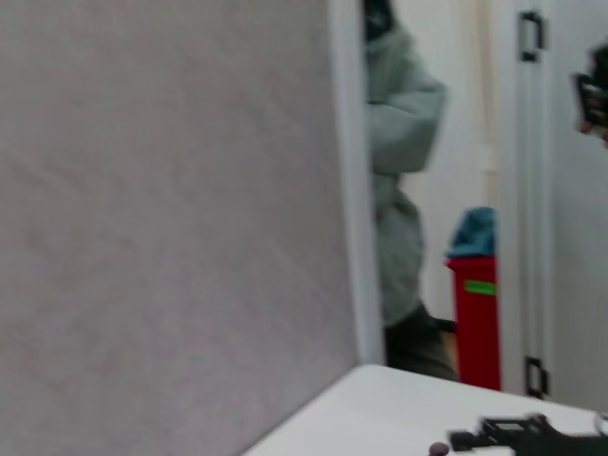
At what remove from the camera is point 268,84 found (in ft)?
2.280

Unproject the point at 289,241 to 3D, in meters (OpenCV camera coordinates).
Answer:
(-0.011, 0.015, 0.748)

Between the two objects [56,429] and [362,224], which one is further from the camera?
[362,224]

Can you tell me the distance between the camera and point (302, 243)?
76.9cm

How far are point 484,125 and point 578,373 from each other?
3.731ft

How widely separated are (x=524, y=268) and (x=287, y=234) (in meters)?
0.838

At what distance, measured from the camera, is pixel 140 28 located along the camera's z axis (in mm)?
556

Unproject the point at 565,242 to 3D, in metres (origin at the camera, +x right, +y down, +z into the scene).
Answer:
(0.590, 0.027, 1.287)

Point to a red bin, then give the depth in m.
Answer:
[476, 317], 1.675 m

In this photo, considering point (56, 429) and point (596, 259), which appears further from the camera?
point (596, 259)

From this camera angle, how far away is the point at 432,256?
248.4 cm

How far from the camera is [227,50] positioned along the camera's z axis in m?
0.641

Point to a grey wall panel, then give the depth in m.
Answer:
(161,210), 0.592 m

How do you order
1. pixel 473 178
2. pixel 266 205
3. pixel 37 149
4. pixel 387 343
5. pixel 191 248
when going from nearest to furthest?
pixel 37 149, pixel 191 248, pixel 266 205, pixel 387 343, pixel 473 178

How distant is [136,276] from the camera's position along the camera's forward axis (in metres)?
0.577

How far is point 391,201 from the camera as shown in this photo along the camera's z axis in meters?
1.035

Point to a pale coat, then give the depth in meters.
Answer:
[399, 171], 0.982 meters

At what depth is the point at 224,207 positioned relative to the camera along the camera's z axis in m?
0.657

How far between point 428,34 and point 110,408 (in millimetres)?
2112

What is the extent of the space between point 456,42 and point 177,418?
199.2 cm
